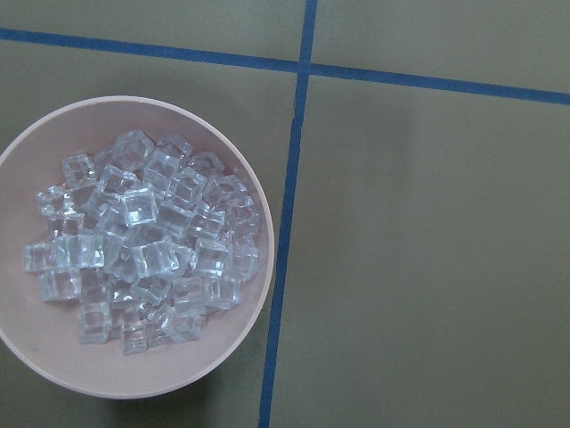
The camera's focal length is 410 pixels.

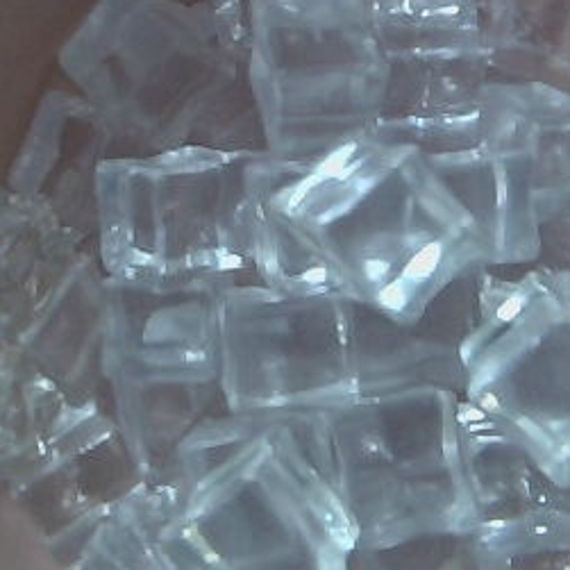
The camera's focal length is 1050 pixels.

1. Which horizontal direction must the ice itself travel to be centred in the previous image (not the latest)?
right
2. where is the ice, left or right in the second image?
right
